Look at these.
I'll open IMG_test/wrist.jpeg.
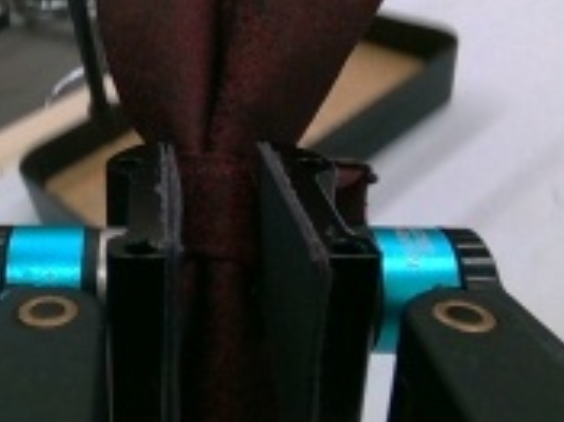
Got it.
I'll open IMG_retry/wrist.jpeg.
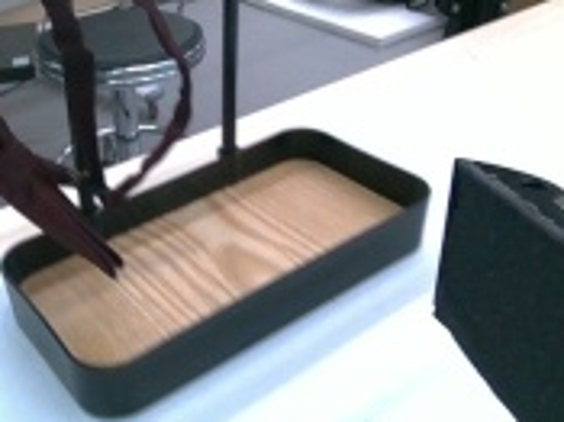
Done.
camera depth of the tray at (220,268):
341 mm.
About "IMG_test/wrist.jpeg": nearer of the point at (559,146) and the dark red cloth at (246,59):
The dark red cloth at (246,59).
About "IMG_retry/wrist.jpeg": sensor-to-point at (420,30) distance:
2395 mm.
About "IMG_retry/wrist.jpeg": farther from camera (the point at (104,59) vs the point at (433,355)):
The point at (104,59).
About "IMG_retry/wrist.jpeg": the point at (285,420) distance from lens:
280 mm.
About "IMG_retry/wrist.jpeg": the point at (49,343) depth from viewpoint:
275 mm.
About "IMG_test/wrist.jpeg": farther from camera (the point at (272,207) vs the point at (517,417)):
The point at (272,207).
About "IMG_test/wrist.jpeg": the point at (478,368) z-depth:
67 mm.
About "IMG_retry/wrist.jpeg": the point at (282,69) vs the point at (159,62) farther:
The point at (282,69).
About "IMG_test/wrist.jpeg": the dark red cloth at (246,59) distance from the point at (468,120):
245 mm.
